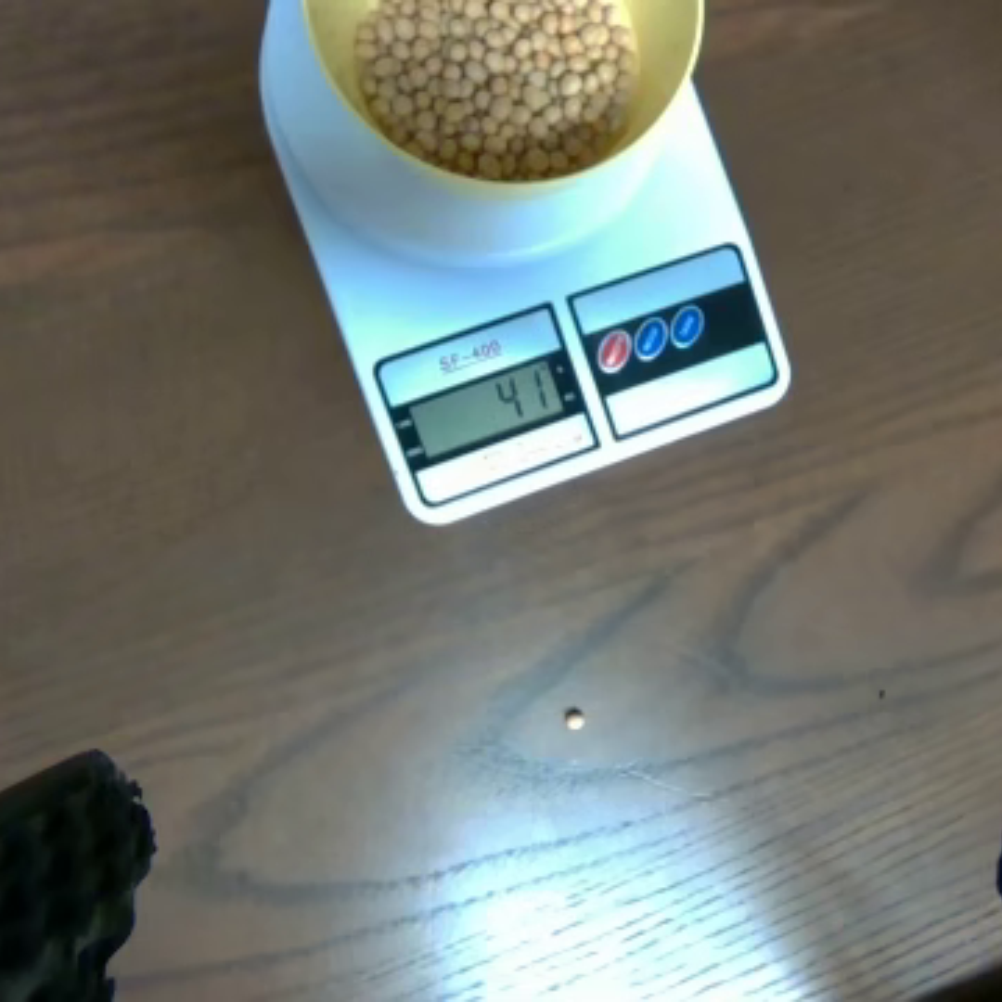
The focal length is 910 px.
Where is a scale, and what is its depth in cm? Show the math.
Location: (560, 332)
Edges: (325, 275), (710, 137)
Span in pixels = √((710 − 325)² + (275 − 137)²) = 409 px
Real span ≈ 15.0 cm
Depth = focal length × real span ÷ span in pixels = 910 × 15.0 ÷ 409 = 33.4 cm
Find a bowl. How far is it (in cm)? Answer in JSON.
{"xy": [652, 96], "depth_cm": 29.3}
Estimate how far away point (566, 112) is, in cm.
30.4
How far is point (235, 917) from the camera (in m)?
0.326
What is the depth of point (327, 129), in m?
0.281
